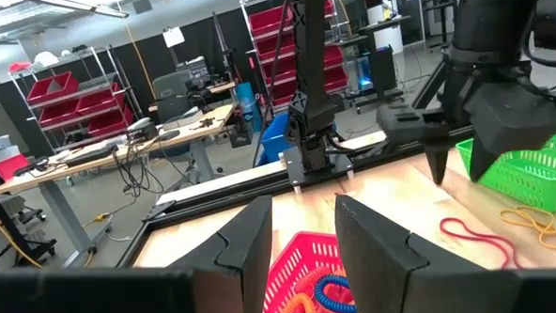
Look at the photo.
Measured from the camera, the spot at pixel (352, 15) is 358 centimeters away.
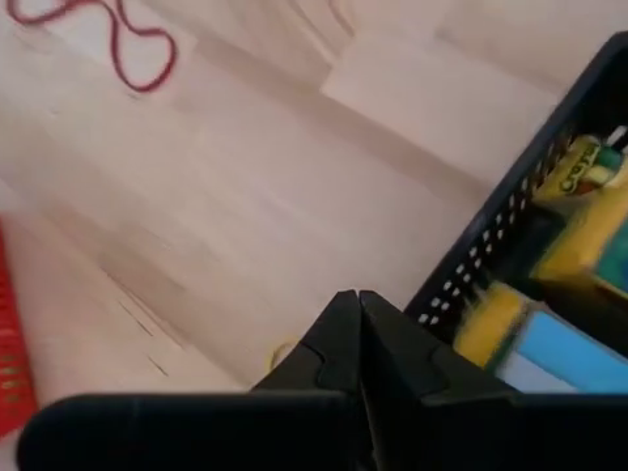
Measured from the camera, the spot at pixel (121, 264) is 23 centimeters away.
